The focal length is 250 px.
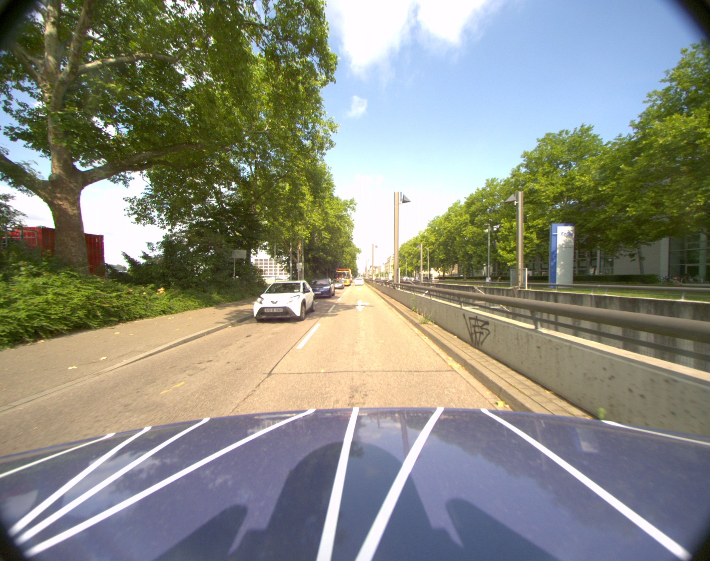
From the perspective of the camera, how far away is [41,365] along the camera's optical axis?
4761 mm

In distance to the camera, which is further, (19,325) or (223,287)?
(223,287)

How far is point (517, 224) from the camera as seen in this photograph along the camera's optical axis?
29094mm

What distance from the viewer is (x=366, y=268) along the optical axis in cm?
6916

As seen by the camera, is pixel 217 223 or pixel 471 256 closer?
pixel 217 223

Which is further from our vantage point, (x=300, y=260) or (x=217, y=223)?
(x=300, y=260)

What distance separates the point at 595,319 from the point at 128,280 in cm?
1938

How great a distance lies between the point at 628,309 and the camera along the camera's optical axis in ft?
30.2

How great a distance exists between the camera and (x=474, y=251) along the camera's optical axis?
131ft

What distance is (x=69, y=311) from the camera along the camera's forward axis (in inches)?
253

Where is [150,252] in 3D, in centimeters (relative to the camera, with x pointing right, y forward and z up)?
(-892, 1082, 135)

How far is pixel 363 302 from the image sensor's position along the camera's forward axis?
17361mm

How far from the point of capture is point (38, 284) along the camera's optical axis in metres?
6.29

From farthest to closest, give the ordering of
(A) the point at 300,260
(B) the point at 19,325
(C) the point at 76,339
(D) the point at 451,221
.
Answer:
(D) the point at 451,221, (A) the point at 300,260, (C) the point at 76,339, (B) the point at 19,325

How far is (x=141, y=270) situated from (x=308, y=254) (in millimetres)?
33746

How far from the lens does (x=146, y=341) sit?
21.0ft

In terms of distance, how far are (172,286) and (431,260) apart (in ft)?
218

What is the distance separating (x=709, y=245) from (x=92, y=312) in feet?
216

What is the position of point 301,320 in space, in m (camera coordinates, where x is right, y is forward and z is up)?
(-1.96, 9.02, -1.35)

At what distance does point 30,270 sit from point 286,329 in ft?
21.5

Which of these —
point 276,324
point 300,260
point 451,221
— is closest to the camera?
point 276,324

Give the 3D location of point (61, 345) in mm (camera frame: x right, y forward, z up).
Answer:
(-6945, 5876, -1462)

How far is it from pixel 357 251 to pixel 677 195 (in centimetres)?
6666
